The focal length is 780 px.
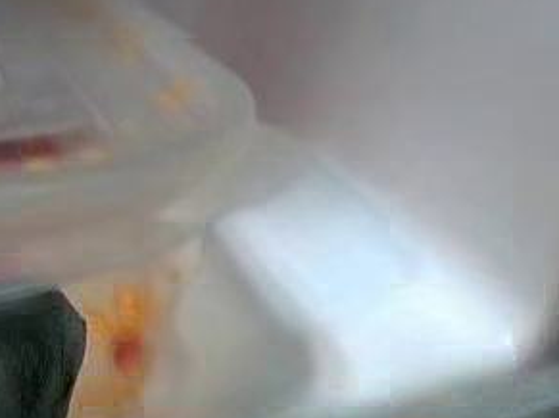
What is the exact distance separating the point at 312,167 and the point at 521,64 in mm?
96

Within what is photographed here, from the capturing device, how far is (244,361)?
0.593ft

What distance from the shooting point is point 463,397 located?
0.187 m

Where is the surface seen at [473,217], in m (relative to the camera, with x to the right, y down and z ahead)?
(0.052, 0.003, 0.210)

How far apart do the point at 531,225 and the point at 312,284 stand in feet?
0.195

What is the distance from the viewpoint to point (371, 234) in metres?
0.236

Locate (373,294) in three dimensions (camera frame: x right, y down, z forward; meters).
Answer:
(0.026, 0.024, 0.214)

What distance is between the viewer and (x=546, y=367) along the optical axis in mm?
190

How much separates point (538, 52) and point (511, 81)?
1.1 cm

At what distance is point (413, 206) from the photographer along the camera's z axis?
0.232 meters

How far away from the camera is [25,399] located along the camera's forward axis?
0.080m

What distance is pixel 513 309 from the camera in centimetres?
19.8

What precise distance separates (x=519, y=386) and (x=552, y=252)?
3.4cm

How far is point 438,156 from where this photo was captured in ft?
0.723

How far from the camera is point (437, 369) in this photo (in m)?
0.192

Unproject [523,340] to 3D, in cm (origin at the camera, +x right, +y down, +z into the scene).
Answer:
(6.1, 3.3, 19.4)

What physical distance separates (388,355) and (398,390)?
0.44 inches
